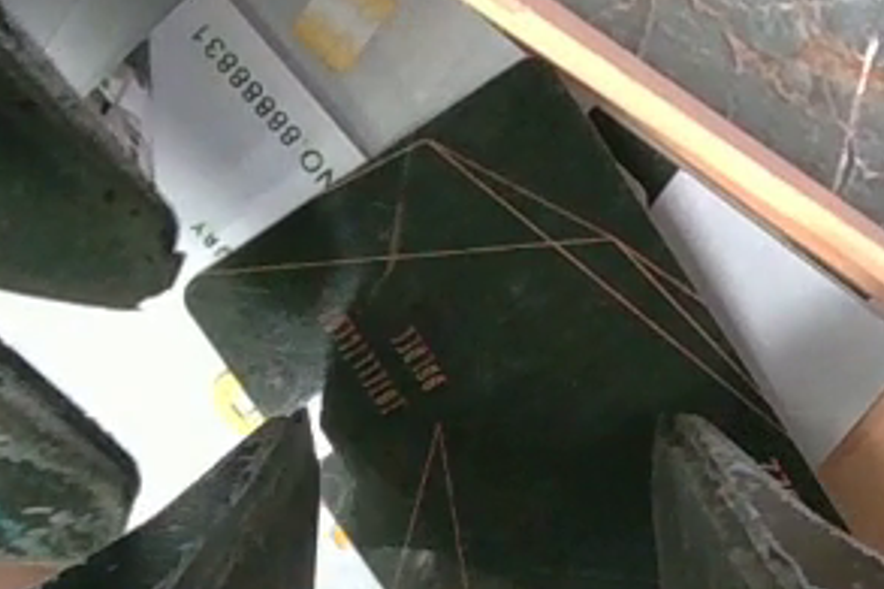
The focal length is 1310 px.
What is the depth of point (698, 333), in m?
0.152
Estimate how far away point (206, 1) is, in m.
0.154
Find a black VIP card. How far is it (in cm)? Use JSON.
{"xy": [463, 297], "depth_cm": 15.4}
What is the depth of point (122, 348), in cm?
16.5
